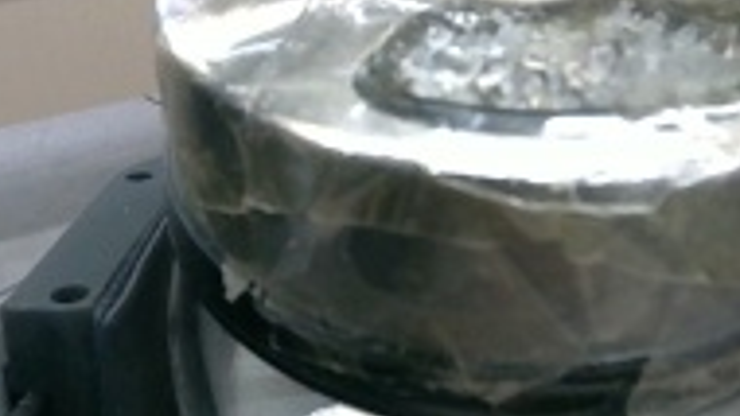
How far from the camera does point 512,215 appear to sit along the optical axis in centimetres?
5.3

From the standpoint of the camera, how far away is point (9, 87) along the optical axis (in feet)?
4.872

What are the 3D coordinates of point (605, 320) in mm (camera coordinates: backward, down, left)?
(-57, 7, -16)

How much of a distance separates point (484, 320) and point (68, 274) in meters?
0.040

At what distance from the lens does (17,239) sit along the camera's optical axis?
187.0 cm

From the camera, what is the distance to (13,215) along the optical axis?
1938 mm

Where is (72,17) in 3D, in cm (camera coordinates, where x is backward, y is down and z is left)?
(-146.5, -33.4, 51.9)

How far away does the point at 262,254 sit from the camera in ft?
0.202

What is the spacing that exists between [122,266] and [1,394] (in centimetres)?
1.6

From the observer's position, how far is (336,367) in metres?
0.062

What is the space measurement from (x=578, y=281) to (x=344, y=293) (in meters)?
0.016

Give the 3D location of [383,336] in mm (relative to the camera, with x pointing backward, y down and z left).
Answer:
(-60, 9, -1)

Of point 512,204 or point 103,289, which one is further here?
point 103,289

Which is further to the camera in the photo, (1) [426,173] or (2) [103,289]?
(2) [103,289]

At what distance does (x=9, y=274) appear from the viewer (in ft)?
5.827

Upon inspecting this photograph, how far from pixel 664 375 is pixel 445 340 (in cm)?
1.6

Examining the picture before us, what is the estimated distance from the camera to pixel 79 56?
1515 millimetres

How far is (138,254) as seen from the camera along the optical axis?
0.267ft
